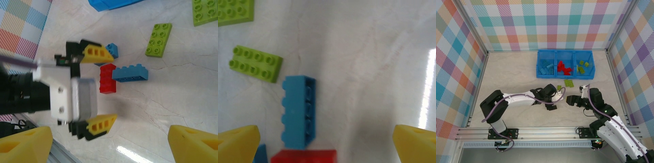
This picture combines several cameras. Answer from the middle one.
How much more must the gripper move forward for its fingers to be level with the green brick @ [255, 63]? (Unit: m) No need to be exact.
0.08 m
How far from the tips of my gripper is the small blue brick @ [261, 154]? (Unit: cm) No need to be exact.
10 cm
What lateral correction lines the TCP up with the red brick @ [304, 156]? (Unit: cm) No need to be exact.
2 cm to the left
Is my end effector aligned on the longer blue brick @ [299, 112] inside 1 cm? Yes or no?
no
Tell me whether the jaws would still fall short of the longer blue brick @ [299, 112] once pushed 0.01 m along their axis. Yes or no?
yes
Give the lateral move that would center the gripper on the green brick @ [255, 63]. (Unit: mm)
82 mm to the left
